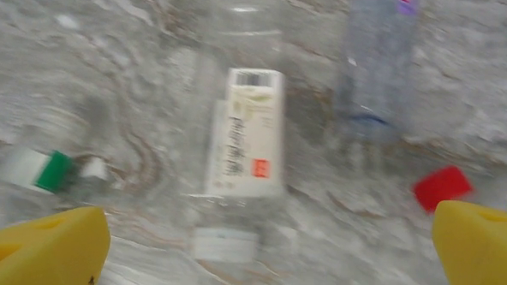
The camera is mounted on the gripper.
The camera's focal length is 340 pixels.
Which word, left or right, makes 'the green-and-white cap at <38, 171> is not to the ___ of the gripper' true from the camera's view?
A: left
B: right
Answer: B: right
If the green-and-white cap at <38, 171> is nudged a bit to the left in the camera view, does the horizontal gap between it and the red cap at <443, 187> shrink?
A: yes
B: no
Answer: B: no
